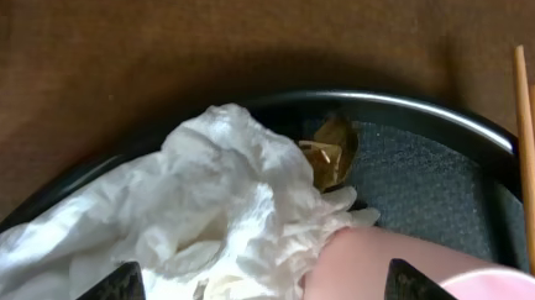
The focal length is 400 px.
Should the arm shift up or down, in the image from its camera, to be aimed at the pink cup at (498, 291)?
down
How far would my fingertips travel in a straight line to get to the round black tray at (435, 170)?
13.9cm
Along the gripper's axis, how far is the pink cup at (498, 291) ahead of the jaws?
2.0cm
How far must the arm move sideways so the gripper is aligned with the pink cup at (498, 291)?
right: 7.3cm
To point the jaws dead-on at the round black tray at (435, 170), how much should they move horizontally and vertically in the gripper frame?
right: 8.6cm, down: 3.1cm
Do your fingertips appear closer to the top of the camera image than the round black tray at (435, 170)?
no
